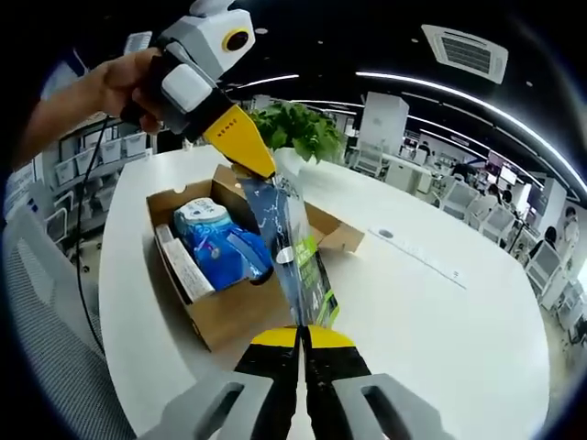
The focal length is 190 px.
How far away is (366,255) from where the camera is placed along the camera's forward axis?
37.3cm

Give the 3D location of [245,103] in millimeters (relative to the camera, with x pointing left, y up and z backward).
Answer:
(1937, 4537, -5271)

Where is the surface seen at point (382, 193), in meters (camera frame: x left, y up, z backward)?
(-0.348, 0.183, -0.780)

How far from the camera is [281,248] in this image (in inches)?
4.56

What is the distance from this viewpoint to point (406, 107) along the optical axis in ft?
13.333

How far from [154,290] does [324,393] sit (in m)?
0.283

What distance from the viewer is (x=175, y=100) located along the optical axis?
0.238 ft

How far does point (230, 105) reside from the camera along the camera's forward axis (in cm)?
8.5

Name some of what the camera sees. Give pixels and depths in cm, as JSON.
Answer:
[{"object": "blue wipes pack", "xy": [220, 240], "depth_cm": 24.5}, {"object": "open shoe box", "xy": [215, 316], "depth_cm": 14.7}, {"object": "white table", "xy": [440, 330], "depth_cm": 22.1}]

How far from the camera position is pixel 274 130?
0.578 meters

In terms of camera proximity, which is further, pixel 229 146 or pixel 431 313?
pixel 431 313

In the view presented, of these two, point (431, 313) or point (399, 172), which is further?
point (399, 172)

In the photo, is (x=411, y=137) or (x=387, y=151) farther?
(x=411, y=137)

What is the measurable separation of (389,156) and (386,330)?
11.158 feet

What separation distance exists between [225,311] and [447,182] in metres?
2.775

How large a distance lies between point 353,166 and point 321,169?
2.568 meters

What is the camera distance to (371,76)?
316.6cm

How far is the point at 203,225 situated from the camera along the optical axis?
0.279 m
